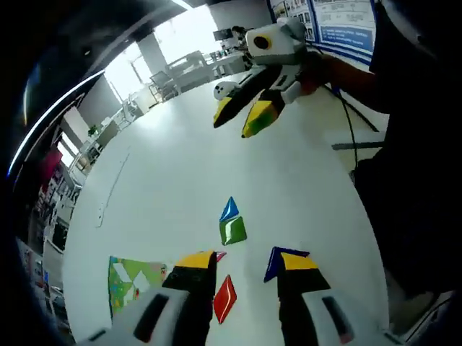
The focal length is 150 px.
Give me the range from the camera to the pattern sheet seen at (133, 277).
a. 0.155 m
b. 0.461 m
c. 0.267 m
a
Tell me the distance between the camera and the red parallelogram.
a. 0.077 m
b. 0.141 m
b
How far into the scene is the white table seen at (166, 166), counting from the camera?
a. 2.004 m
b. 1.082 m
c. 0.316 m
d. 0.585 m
c
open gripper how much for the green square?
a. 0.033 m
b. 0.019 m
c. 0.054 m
a
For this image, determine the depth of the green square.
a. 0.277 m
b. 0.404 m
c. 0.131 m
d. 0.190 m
d
